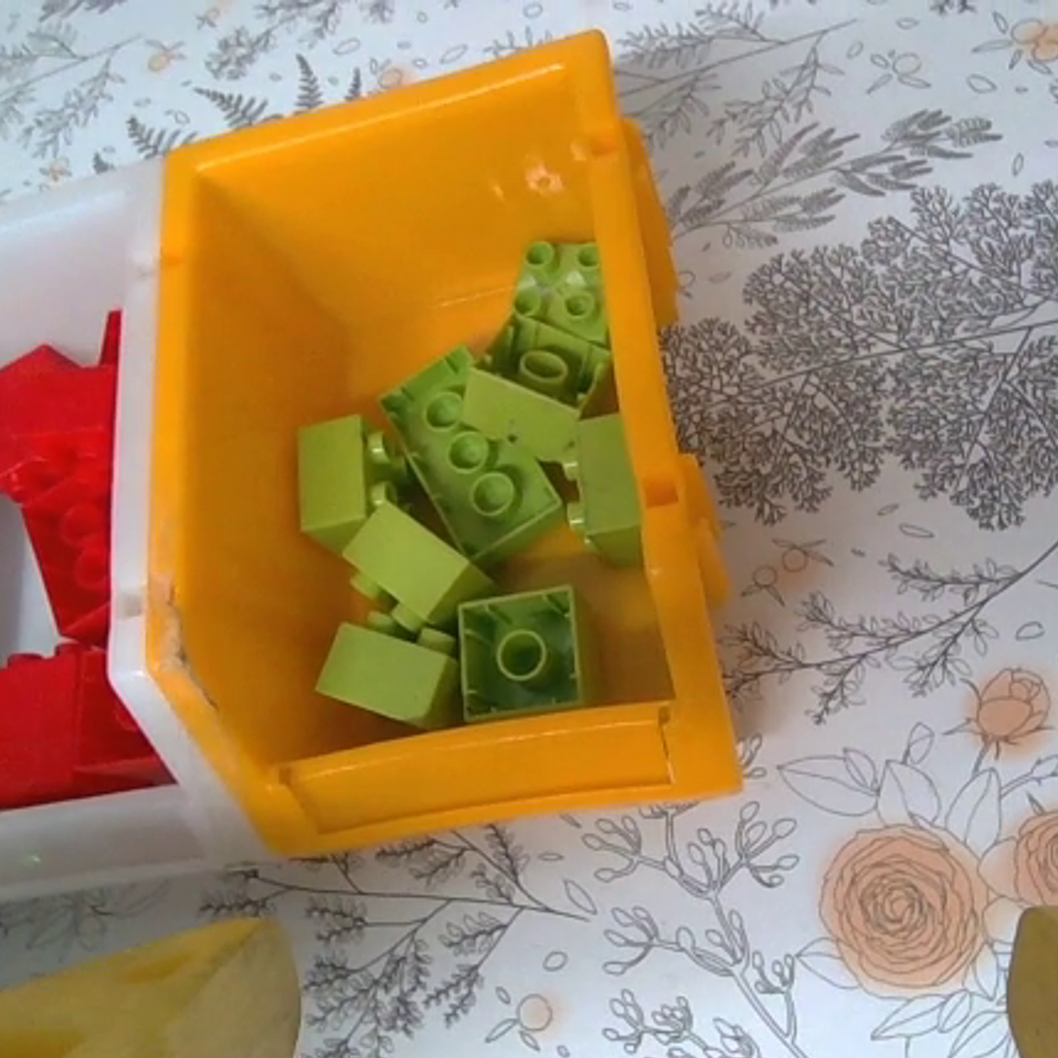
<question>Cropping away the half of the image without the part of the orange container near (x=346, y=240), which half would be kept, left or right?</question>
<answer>Left.</answer>
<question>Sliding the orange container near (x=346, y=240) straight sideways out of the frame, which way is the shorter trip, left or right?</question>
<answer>Left.</answer>
